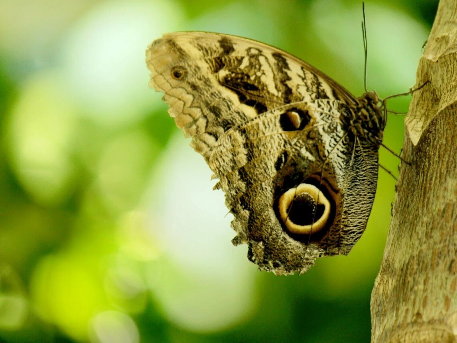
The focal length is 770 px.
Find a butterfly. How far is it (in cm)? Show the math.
Location: (274, 143)
Edge pixels: (181, 33), (355, 242)
Size in pixels = sqrt((355 - 181)**2 + (242 - 33)**2) = 272 px
Physical size ~ 7.8 cm
Distance from the camera = focal length * physical size / size in pixels = 770 * 7.8 / 272 = 22.1 cm
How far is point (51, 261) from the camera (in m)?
0.28
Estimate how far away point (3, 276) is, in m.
0.28
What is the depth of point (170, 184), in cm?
28.3
